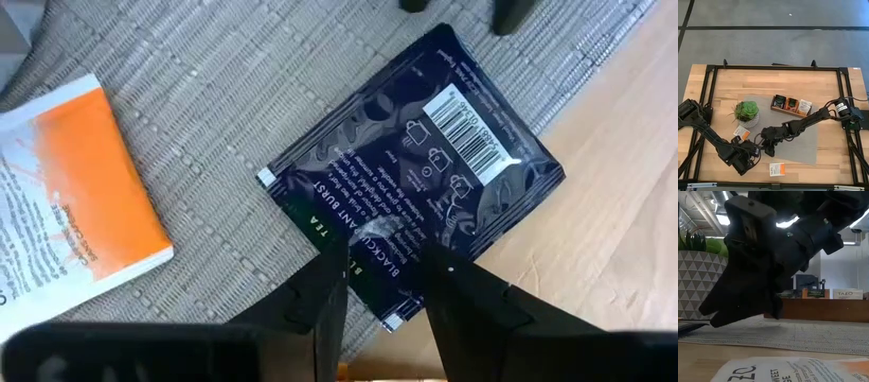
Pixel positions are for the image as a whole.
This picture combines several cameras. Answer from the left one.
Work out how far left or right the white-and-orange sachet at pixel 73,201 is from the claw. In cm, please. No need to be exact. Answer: Left by 9 cm
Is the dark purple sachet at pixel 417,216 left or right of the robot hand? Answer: Right
